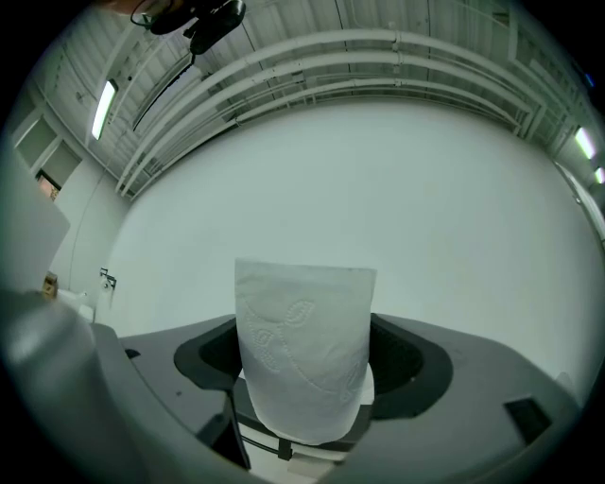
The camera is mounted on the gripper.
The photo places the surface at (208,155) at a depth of 101.6 cm.
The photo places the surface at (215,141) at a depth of 115.7 cm.
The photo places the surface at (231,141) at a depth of 98.4 cm.
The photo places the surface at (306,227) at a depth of 38.4 cm.
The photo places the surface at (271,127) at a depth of 86.6 cm.
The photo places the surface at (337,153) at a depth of 50.8 cm.
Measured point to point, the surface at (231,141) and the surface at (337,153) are 102.6 cm apart.
